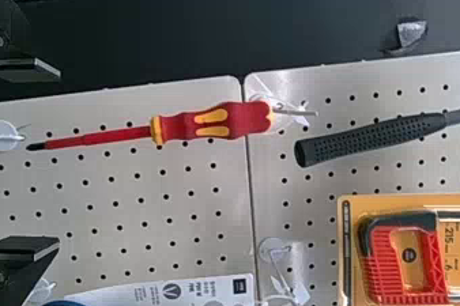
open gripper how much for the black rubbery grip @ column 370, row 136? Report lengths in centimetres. Probably around 2.1cm.
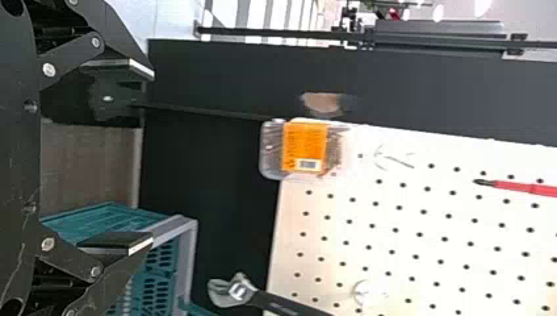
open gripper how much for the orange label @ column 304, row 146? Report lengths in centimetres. Probably around 4.3cm.
